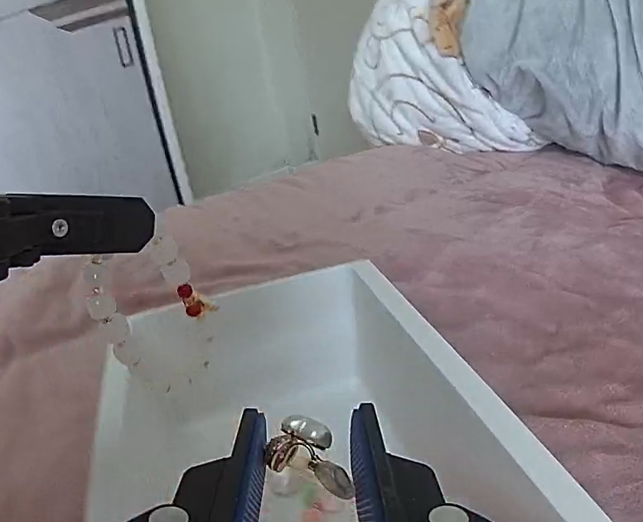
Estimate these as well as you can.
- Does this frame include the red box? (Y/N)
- N.
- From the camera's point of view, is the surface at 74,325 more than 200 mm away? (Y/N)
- Y.
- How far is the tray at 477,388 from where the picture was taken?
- 217 mm.
